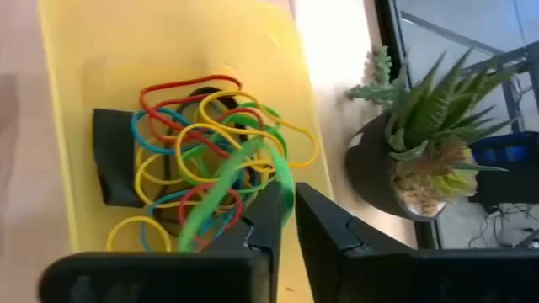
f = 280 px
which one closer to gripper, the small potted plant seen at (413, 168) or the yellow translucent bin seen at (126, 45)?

The small potted plant

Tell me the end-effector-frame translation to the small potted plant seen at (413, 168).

Right: 9.3 cm, then down: 2.6 cm, then forward: 8.2 cm

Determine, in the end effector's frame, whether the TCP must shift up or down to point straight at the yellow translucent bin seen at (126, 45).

Up

